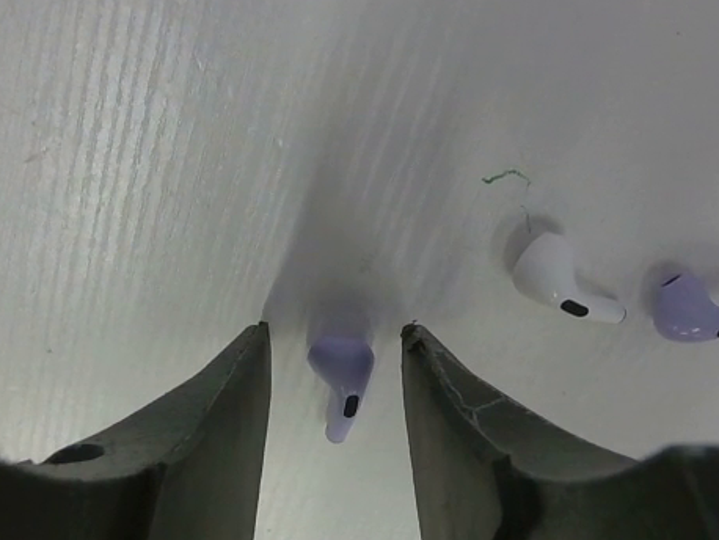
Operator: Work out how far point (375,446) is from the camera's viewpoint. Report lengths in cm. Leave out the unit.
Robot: 17
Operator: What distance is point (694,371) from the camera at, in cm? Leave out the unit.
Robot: 16
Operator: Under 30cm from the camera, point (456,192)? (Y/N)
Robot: Y.
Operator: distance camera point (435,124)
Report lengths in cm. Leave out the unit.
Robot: 13
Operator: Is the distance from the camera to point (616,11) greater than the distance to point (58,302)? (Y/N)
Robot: N.
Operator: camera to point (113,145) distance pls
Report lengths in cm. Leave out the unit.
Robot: 13
